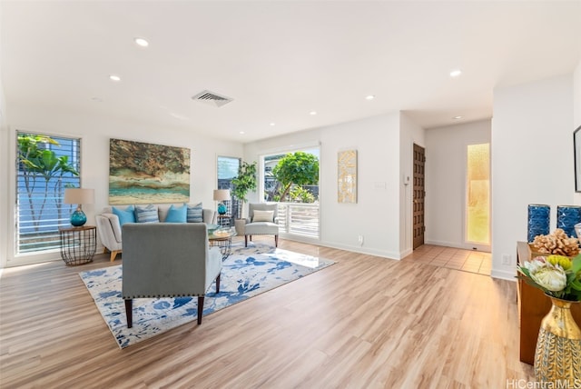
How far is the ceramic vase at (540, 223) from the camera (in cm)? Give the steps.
Edges: (532, 204), (532, 242)
Real size ≈ 36.8 cm
Size in pixels = 242 - 204 = 38 px
Focal length ≈ 250 px
Distance = focal length · real size / size in pixels = 250 · 36.8 / 38 = 242.1 cm
